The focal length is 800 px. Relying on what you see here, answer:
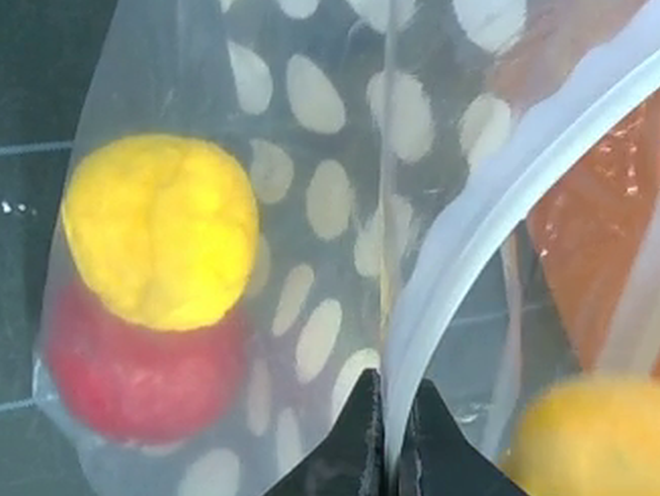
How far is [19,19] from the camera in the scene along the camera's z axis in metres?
0.33

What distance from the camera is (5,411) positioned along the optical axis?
355 millimetres

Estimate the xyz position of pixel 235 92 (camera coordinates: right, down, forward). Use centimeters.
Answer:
(-3.9, -6.6, 35.1)

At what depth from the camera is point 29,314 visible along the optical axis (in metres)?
0.35

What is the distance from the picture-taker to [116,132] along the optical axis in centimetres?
34.4

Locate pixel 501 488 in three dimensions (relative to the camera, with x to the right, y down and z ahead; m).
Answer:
(0.019, 0.027, 0.087)

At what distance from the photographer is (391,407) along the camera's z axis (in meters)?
0.12

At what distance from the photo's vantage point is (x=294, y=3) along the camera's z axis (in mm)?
350

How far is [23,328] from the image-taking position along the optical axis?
350mm

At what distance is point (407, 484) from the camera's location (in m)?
0.09

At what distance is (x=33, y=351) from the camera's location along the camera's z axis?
0.35m

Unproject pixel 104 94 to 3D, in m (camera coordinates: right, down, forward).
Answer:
(-0.091, -0.062, 0.340)
